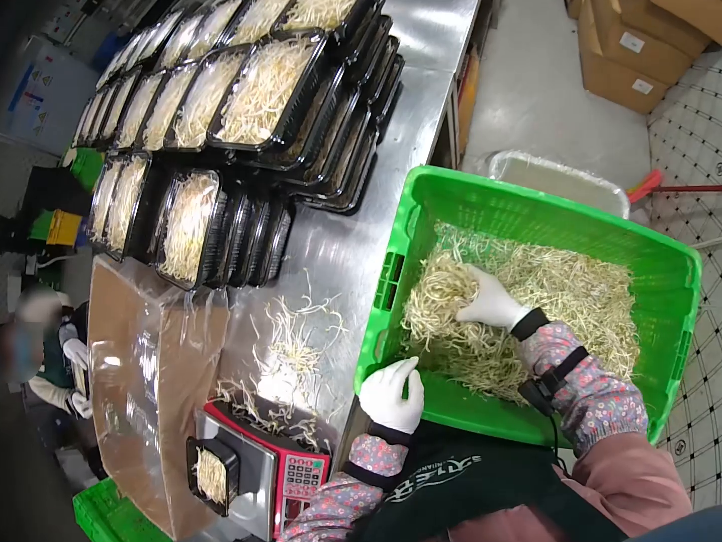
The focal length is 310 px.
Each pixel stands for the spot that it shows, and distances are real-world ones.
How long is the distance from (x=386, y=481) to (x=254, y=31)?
0.736 metres

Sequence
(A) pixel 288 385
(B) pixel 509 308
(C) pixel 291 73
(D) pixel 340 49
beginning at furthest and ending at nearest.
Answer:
(A) pixel 288 385 > (B) pixel 509 308 > (D) pixel 340 49 > (C) pixel 291 73

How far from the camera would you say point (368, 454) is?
1.307ft

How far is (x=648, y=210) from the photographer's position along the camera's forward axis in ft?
3.504

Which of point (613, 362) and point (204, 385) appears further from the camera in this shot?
point (204, 385)

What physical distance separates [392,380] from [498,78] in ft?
5.491

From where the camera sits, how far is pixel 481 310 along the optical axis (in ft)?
1.511

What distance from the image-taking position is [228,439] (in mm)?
537

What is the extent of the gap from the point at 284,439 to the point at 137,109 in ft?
2.536

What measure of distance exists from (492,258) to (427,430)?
17.20 inches

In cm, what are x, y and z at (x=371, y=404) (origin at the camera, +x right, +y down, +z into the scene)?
(1.3, 20.6, 45.0)

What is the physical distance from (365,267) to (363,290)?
44 mm

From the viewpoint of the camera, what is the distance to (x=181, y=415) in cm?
54.3

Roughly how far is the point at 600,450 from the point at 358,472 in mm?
330

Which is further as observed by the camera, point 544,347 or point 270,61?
point 544,347

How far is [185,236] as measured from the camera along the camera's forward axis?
1.375 feet

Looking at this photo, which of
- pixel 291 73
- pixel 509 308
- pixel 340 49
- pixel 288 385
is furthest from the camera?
pixel 288 385

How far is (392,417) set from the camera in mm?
425

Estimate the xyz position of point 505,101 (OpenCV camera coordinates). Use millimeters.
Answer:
(718, -887, 1298)

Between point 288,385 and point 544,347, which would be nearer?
point 544,347

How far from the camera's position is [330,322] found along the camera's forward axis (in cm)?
59.2

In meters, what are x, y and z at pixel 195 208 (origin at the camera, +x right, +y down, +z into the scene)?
(-0.252, -0.093, 0.415)

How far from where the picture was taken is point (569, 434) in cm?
30.3
